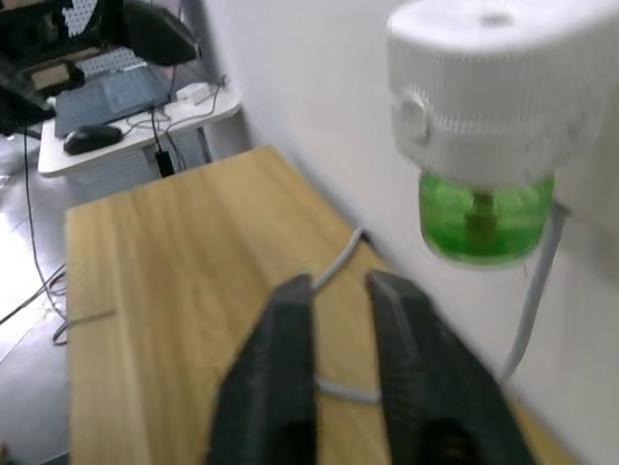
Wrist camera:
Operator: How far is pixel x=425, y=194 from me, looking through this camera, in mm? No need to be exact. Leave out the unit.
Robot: 159
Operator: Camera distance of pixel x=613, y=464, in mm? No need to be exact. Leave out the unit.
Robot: 245
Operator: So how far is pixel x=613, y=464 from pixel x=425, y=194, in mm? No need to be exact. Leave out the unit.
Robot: 214
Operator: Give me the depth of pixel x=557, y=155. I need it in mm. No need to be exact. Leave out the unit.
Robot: 121
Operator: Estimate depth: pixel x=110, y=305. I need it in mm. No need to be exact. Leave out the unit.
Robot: 424
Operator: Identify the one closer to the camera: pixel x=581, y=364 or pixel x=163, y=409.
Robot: pixel x=581, y=364
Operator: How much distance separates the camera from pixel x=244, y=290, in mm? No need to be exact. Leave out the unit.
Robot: 419
